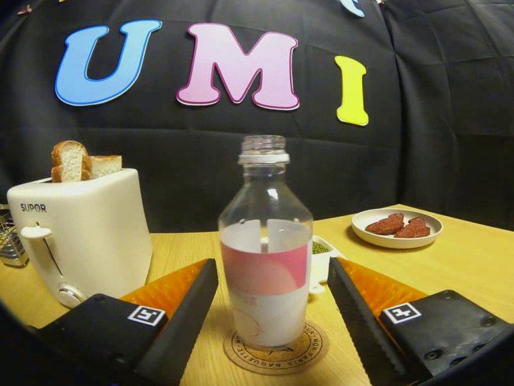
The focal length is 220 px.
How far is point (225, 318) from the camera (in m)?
0.187
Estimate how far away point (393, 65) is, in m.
0.930
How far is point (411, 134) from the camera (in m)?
0.946
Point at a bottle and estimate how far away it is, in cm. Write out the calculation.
Pixel: (265, 219)
Opposite edges: (221, 241), (311, 241)
Size in the image = 311 - 221 = 90 px
Actual size ≈ 5.3 cm
Distance from the camera = focal length * actual size / size in the image = 220 * 5.3 / 90 = 13.0 cm
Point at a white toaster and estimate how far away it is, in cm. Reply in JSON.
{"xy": [102, 214], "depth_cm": 14.4}
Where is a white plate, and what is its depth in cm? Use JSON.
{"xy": [371, 215], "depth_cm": 49.7}
